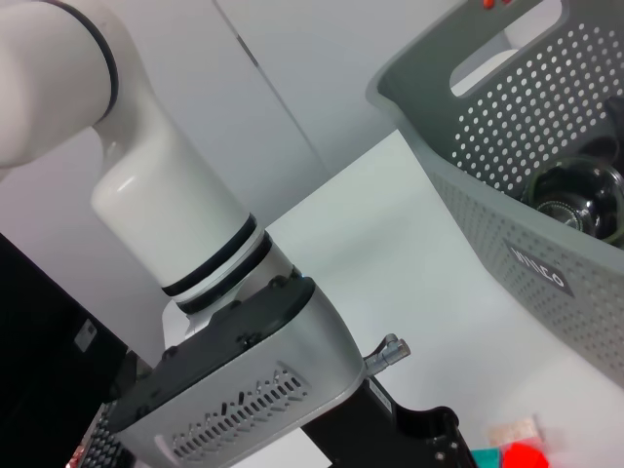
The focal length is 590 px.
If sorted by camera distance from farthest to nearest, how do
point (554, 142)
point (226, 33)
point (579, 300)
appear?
1. point (226, 33)
2. point (554, 142)
3. point (579, 300)

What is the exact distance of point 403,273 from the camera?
0.570 metres

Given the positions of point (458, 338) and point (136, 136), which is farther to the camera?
point (458, 338)

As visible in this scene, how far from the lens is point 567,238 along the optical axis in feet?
0.916

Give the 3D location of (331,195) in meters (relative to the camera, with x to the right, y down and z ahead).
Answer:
(0.017, -0.056, 0.773)

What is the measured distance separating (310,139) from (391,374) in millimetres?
454

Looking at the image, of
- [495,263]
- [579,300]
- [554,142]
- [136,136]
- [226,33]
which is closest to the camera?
[136,136]

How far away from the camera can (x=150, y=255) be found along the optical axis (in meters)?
0.279

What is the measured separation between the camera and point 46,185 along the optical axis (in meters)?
0.788

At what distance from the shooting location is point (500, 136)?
507 millimetres

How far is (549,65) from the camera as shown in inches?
19.66

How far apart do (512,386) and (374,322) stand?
0.156m

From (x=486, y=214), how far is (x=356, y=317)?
23.3cm

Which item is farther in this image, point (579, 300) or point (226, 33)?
point (226, 33)

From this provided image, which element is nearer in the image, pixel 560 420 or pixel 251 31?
pixel 560 420

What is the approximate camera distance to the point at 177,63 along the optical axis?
30.25 inches

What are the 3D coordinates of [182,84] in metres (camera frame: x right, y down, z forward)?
(-0.178, -0.202, 0.780)

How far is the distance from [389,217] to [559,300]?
31.4 centimetres

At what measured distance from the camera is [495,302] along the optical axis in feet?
1.558

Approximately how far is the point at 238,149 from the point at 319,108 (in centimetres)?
12.8

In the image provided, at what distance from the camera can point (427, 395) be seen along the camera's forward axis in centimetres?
44.7

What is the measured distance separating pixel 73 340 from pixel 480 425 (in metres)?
0.701

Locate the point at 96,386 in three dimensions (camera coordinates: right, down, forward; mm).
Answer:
(-348, 234, 935)
